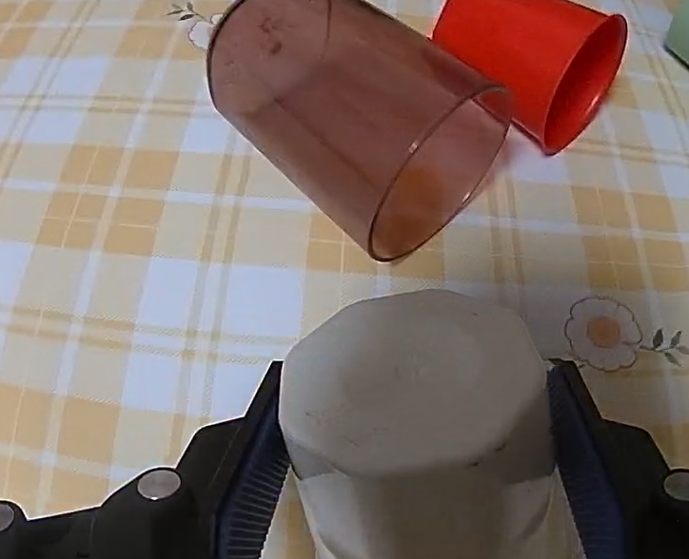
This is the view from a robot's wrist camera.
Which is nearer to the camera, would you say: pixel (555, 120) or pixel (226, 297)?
Pixel (226, 297) is closer to the camera.
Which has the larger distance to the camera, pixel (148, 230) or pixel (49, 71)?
I think pixel (49, 71).
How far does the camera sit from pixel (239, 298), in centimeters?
About 20cm.
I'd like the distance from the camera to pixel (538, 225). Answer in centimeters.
Looks like 22cm.
